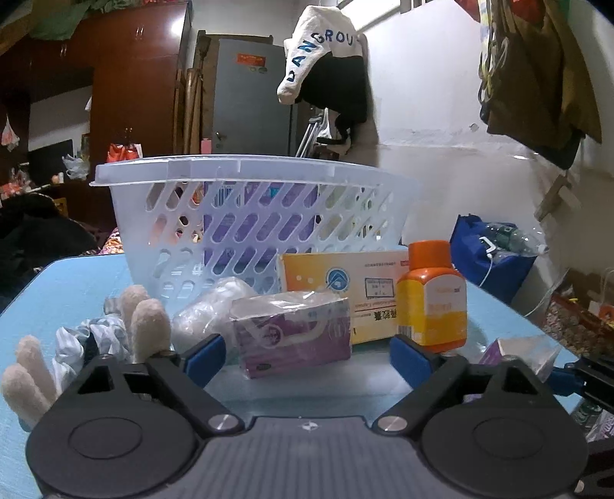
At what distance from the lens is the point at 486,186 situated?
714 mm

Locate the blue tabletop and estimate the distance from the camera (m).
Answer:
(68, 284), 0.249 m

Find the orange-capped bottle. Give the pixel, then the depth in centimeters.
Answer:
[432,295], 17.6 centimeters

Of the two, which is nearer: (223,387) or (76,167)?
(223,387)

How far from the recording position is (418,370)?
0.11 m

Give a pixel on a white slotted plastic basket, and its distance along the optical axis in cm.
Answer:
(253,215), 20.1 cm

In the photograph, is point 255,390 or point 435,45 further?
point 435,45

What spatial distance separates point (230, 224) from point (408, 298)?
13.7cm

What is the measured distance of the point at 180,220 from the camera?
18.7 cm

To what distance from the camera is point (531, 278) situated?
590mm

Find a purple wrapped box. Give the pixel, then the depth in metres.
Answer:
[294,334], 0.141 metres

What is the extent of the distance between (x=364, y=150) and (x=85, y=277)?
1.38 metres

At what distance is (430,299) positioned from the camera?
17.6 cm

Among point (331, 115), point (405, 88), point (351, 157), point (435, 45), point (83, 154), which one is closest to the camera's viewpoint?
point (435, 45)

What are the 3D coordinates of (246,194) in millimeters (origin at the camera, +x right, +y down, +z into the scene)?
(-42, -54, 191)

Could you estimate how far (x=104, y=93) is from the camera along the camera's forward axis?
1.56 m

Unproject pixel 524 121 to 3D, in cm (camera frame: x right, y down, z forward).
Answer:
(43.6, -30.2, 38.7)

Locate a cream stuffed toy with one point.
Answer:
[88, 341]

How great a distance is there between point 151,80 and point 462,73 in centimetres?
222.6

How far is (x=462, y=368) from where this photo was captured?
85 mm

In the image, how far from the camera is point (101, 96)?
156.2cm

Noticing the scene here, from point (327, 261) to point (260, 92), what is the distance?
2.71 meters

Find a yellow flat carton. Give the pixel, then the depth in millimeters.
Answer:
[345,280], 209 millimeters
